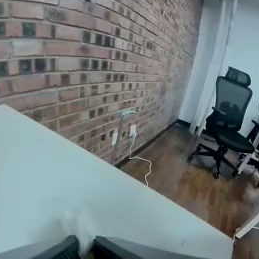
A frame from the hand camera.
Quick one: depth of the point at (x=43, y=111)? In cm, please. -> ~52.1 centimetres
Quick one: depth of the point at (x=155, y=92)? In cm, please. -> ~150.4 centimetres
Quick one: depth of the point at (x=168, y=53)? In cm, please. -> ~147.2 centimetres
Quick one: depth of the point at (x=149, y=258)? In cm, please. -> ~6.2 centimetres
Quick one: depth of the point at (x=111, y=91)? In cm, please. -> ~88.1 centimetres
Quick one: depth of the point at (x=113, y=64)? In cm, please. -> ~81.6 centimetres
